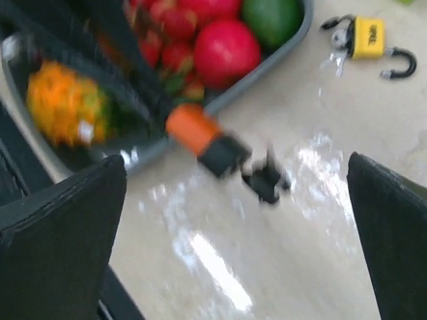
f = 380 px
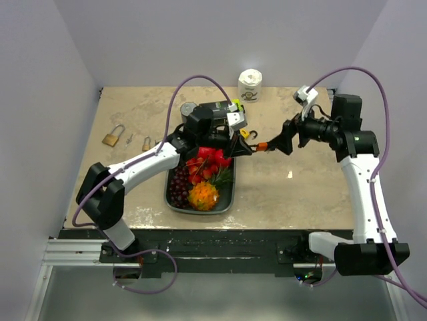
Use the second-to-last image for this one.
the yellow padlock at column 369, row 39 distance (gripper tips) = 13 in.
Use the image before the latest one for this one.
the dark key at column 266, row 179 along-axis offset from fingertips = 1 in.
